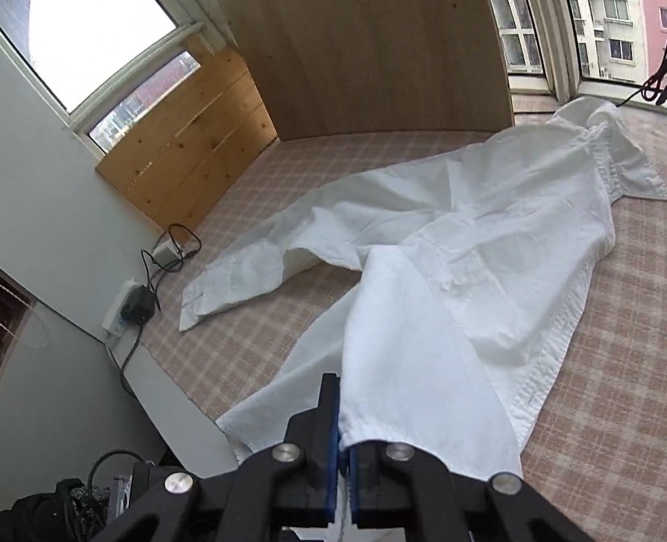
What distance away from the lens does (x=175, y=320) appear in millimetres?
588

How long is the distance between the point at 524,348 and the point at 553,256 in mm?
100

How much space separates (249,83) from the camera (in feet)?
2.612

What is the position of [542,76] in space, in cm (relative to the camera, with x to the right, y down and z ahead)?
(37.3, -36.3, 47.9)

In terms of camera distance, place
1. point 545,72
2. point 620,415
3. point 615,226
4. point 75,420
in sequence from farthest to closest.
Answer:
1. point 75,420
2. point 545,72
3. point 615,226
4. point 620,415

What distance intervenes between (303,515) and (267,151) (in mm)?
869

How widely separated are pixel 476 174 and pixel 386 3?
0.308 m

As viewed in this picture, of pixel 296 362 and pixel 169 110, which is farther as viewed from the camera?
pixel 169 110

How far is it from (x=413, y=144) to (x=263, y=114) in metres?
0.477

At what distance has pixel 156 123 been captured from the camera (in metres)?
0.671

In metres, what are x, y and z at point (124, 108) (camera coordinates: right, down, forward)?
(-0.490, -0.390, 0.646)

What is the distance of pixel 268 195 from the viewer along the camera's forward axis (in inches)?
26.85

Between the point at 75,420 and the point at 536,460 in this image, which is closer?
the point at 536,460

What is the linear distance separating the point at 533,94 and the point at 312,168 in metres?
0.444

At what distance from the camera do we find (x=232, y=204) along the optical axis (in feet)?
2.448

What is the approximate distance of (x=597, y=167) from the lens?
0.320m

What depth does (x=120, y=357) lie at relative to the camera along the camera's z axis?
0.623m

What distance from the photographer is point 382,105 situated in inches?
22.61

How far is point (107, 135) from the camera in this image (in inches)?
25.02

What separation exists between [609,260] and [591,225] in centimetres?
4.3

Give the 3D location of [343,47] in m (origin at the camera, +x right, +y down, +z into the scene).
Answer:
(0.014, -0.397, 0.527)

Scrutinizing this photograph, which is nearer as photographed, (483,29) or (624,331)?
(624,331)

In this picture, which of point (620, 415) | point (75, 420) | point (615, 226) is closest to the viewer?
point (620, 415)
